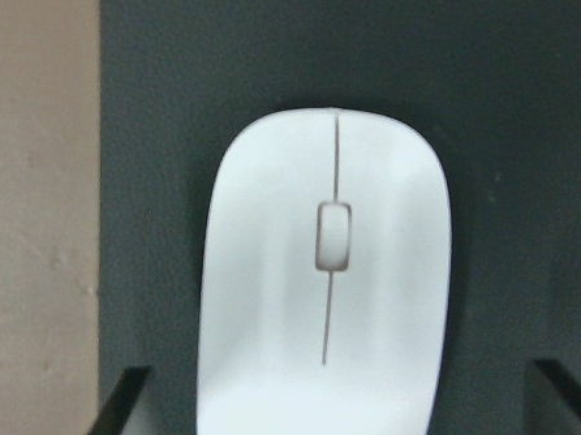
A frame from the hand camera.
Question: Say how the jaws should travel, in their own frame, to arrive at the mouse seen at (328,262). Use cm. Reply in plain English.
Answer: Roughly 0.3 cm to the left, 3.6 cm up and 1.6 cm back.

